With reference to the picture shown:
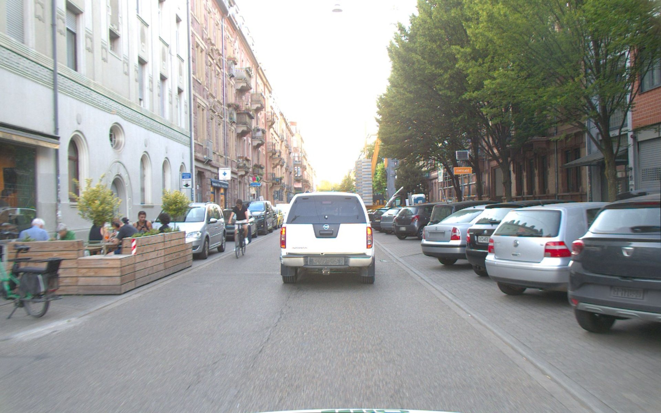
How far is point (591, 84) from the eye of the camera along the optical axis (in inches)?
560

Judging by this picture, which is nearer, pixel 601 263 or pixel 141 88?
pixel 601 263

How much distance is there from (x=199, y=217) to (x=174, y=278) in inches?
226

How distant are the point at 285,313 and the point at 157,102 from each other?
19.4 m

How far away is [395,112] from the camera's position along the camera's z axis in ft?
107

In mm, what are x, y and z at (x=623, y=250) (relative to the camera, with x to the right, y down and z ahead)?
(2953, 464, 5697)

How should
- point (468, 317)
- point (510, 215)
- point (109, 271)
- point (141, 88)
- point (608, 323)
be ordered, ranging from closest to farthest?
point (608, 323)
point (468, 317)
point (510, 215)
point (109, 271)
point (141, 88)

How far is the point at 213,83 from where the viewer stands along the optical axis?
37524 mm

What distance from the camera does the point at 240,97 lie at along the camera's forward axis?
4580cm

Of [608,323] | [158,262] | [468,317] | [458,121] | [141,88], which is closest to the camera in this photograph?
[608,323]

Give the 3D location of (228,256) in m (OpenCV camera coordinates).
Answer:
(-3.42, 1.60, 17.58)

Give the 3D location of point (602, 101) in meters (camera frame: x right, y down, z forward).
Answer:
(7.11, -2.58, 14.81)

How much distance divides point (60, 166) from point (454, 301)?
12274 mm

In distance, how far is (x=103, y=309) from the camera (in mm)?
8222

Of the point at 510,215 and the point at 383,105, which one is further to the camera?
the point at 383,105

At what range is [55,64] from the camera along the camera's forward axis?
51.5ft

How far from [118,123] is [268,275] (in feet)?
36.4

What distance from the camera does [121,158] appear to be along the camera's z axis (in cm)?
2054

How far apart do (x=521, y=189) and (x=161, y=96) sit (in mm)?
23051

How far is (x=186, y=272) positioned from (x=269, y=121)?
5577 centimetres

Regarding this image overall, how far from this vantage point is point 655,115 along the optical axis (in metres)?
21.0

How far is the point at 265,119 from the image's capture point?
66.5m

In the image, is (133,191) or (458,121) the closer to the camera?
(133,191)
